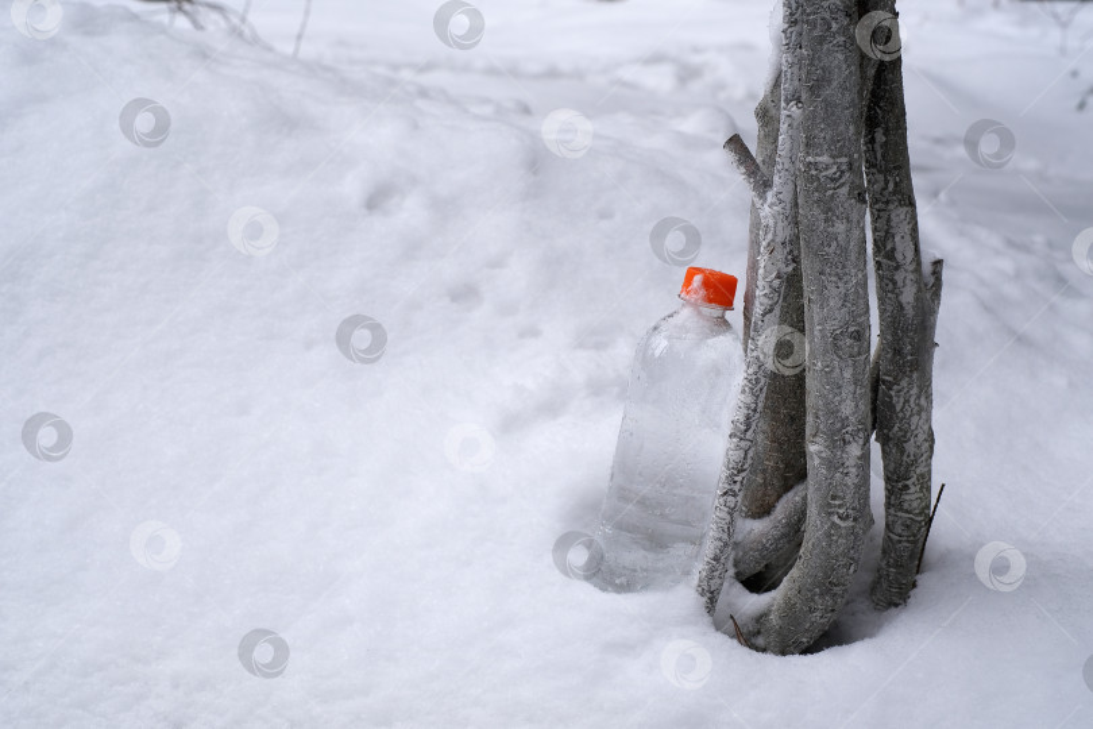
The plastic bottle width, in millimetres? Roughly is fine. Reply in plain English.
Best guess: 76 mm.
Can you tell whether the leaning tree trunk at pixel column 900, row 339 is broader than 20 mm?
Yes.
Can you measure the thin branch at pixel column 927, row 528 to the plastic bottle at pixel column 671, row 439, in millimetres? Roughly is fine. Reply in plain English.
It comes to 201 mm.
